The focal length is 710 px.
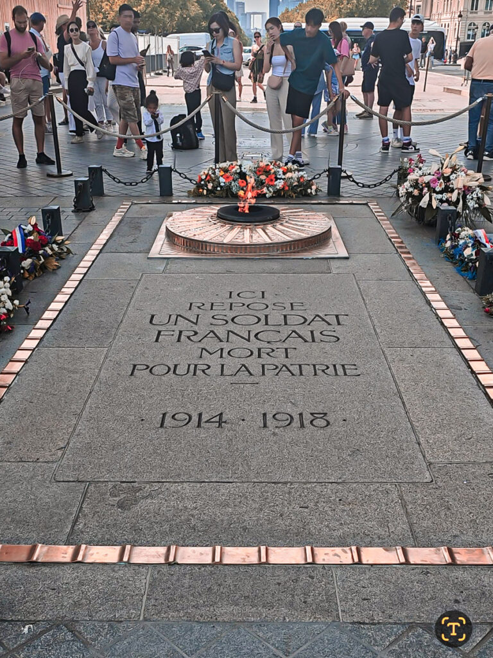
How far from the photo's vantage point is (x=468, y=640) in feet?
7.80

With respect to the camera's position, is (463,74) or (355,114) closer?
(355,114)

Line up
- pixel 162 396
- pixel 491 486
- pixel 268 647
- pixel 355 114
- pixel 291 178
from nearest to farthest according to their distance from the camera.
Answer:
1. pixel 268 647
2. pixel 491 486
3. pixel 162 396
4. pixel 291 178
5. pixel 355 114

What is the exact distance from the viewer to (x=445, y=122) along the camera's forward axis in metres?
14.8

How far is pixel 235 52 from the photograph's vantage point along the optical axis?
932 cm

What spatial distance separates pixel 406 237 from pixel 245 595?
5.00 m

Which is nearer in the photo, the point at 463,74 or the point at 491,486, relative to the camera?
the point at 491,486

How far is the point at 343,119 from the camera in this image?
8906mm

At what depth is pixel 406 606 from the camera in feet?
8.27

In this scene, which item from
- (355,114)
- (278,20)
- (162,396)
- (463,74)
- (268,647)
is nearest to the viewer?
(268,647)

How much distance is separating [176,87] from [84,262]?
68.6ft

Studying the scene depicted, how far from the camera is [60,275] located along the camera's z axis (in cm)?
590

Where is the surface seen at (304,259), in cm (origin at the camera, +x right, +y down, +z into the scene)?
(50, -60, 617)

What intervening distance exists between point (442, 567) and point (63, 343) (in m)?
2.83

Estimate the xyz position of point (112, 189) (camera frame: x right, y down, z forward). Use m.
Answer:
(-1.69, -1.74, 8.91)

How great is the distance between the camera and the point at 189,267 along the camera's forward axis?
5938 mm

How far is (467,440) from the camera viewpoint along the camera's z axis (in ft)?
11.6

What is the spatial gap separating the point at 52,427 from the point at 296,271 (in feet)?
9.20

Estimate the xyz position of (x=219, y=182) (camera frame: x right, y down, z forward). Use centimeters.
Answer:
(-31, -171, 829)

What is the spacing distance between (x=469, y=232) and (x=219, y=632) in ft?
15.4

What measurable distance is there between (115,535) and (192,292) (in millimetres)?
2748

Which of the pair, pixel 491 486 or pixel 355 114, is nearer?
pixel 491 486

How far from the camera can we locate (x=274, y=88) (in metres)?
9.68
